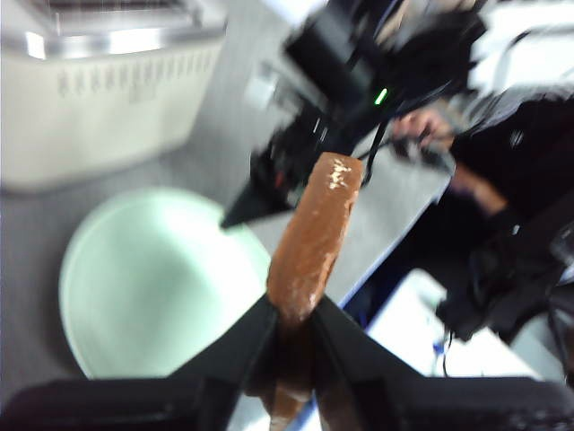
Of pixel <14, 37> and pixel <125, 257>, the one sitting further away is pixel <125, 257>.
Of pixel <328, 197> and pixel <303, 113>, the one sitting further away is pixel <303, 113>.
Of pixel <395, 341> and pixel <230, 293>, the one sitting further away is pixel <395, 341>.
